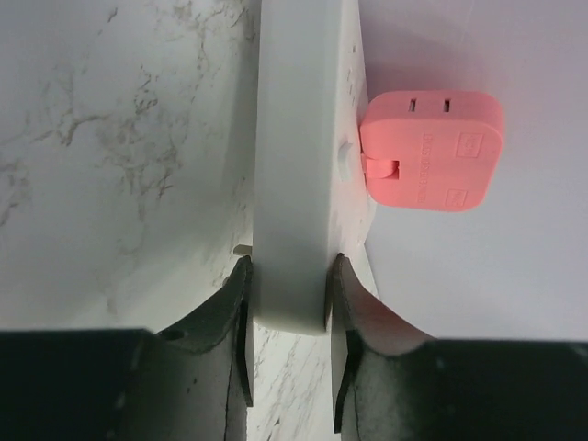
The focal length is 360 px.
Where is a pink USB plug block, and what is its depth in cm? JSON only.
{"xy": [432, 142], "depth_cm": 15.0}
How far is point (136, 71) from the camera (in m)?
0.106
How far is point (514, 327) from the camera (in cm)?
35.3
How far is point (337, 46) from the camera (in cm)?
11.7
